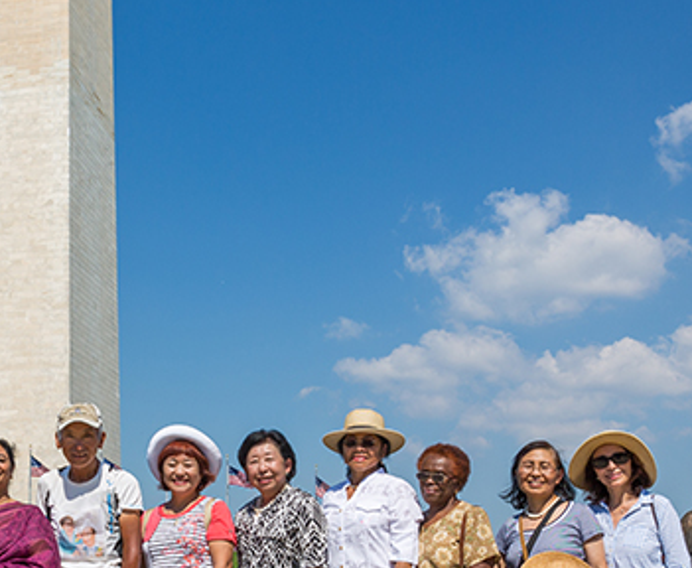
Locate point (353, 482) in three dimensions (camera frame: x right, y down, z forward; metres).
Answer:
(0.02, 0.78, 4.80)

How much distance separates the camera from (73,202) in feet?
45.3

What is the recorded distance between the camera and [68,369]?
1334 cm

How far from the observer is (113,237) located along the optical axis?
1548cm

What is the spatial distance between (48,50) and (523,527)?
10719 millimetres

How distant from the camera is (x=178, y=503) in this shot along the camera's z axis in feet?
15.3

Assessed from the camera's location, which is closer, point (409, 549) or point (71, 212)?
point (409, 549)

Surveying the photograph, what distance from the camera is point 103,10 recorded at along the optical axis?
15288 millimetres

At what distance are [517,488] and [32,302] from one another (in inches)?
374

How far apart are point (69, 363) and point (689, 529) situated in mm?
9451

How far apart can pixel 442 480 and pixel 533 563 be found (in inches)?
17.9

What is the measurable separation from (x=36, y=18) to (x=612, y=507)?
10.8 m

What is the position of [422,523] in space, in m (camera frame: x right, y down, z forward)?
(0.29, 0.93, 4.78)

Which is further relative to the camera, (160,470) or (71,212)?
(71,212)

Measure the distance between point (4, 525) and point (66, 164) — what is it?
980cm

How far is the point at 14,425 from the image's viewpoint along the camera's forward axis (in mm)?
13317

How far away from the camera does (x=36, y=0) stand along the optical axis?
45.5 feet

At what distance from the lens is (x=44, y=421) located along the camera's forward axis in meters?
13.4

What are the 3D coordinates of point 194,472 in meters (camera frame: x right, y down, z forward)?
(-0.60, 0.74, 4.70)

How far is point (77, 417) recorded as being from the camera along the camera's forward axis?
4593mm
